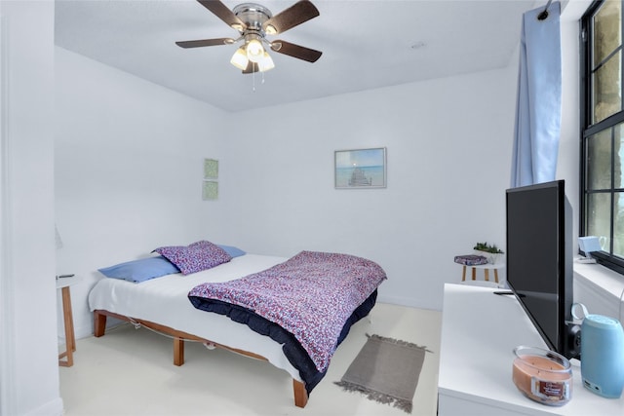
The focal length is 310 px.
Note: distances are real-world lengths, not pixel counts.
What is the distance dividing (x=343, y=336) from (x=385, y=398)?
45 centimetres

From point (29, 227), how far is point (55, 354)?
73 centimetres

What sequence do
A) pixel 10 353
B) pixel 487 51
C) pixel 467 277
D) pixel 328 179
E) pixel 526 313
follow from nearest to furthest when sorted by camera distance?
1. pixel 526 313
2. pixel 10 353
3. pixel 487 51
4. pixel 467 277
5. pixel 328 179

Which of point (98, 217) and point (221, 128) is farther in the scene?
point (221, 128)

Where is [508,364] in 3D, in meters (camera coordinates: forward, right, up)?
(0.96, 0.61, -0.49)

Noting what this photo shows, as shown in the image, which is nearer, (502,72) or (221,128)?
(502,72)

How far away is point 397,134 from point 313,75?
3.78ft

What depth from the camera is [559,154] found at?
1823mm

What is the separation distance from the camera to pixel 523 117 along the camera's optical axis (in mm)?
1906

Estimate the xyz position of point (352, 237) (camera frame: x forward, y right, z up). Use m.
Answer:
(3.77, 0.50, -0.36)

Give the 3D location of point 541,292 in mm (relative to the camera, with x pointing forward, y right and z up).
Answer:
(1067, 797, -294)

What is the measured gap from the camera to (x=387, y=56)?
109 inches

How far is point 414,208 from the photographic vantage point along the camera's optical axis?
346 cm

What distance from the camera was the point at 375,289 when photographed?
2.88 metres

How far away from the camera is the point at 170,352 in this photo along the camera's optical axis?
2500 millimetres

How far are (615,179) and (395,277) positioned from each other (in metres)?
2.32

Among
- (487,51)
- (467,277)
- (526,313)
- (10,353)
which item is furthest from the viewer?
(467,277)

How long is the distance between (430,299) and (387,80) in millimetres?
2447

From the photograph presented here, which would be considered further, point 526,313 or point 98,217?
point 98,217

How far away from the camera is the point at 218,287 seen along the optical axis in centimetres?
211

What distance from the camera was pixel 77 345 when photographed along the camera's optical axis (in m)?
2.59

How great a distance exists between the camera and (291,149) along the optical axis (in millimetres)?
4117

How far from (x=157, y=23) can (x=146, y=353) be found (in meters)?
2.54
